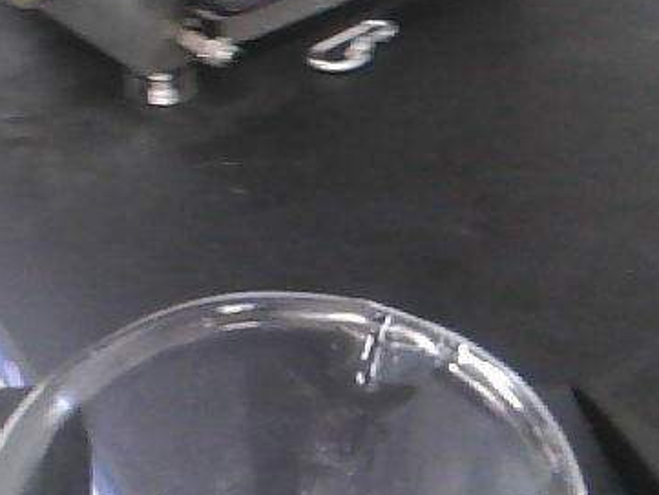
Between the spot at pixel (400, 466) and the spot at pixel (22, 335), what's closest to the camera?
The spot at pixel (400, 466).
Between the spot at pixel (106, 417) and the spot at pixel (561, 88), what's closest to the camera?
The spot at pixel (106, 417).
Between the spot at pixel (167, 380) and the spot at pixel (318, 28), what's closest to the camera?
The spot at pixel (167, 380).
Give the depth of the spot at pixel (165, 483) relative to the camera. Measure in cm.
About 12.4cm.
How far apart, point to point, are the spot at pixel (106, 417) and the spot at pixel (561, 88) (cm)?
About 61.6cm.
